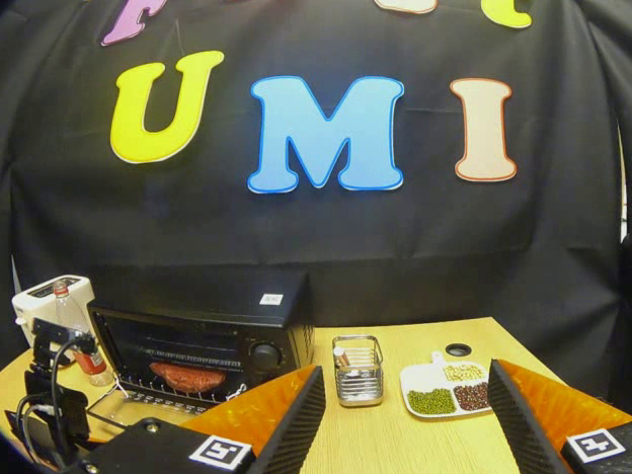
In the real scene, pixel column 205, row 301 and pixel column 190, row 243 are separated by 307 mm, point to point.
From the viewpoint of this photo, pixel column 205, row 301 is 446 mm away.
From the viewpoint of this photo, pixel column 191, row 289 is 502 mm away.
